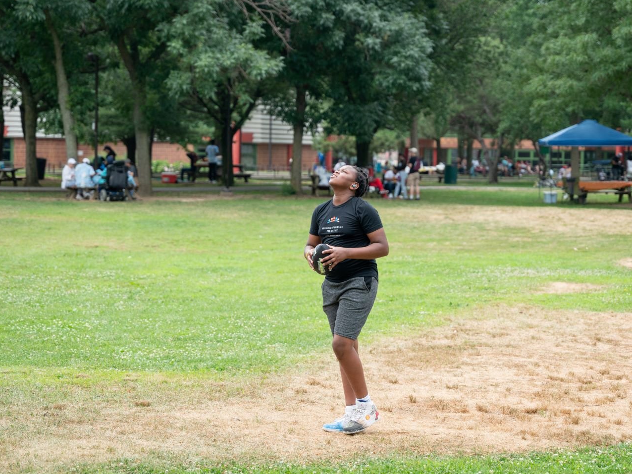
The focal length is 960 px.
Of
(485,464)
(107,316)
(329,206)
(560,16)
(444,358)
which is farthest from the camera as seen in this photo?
(560,16)

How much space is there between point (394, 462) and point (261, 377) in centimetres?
269

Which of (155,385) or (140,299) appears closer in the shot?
(155,385)

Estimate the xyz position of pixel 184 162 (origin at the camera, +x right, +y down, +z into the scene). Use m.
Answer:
(-9.98, -5.64, 72.64)

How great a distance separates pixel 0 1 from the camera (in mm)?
29688

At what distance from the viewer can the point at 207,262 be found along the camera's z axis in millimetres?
16273

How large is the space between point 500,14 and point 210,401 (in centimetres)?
3690

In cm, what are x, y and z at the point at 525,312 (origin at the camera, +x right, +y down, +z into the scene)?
(264, 95, 1200)

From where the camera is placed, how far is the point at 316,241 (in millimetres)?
6759

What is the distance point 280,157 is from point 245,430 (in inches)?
2751

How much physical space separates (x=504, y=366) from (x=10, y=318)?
553cm

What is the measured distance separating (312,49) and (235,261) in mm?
18925

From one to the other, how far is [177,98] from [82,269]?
58.6 feet

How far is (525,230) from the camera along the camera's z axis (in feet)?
78.3

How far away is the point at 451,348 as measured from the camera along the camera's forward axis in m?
9.79

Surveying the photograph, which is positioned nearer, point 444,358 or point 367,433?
point 367,433

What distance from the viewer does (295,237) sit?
20.7m

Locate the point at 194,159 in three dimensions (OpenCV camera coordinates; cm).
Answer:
(-617, -396, 4876)

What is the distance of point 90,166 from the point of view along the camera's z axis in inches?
1232

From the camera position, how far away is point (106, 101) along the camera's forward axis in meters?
38.8

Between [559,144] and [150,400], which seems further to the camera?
[559,144]

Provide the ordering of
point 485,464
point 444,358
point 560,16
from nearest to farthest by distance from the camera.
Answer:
point 485,464 < point 444,358 < point 560,16

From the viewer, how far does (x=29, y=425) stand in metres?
6.52
